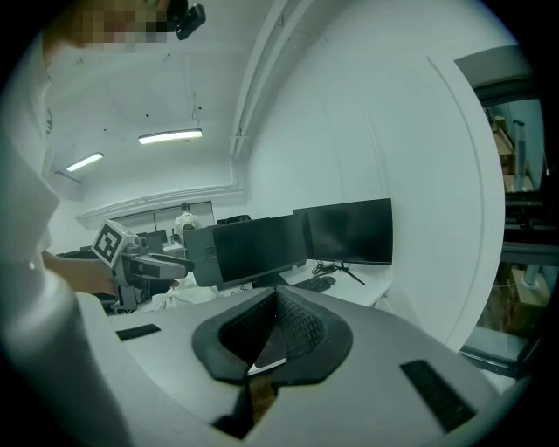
<question>Range to the point at (229, 213)?</question>
<answer>About 360.7 cm</answer>
<question>Range to the point at (356, 209)?</question>
<answer>About 67.7 cm</answer>
<question>Range to the point at (348, 281)?</question>
<answer>About 69.2 cm</answer>
<question>Range to the point at (215, 182)?</question>
<answer>About 309.0 cm</answer>
